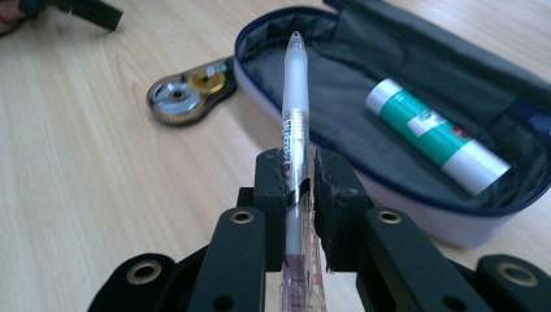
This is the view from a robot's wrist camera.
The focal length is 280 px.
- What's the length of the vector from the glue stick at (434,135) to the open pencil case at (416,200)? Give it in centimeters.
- 5.9 cm.
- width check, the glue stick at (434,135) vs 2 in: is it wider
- No.
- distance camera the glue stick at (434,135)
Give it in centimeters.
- 18.3 cm.
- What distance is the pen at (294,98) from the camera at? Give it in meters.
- 0.127 m.
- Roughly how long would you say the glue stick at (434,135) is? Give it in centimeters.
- 9.5 cm.
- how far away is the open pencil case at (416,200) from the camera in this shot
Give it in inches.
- 5.8 in.
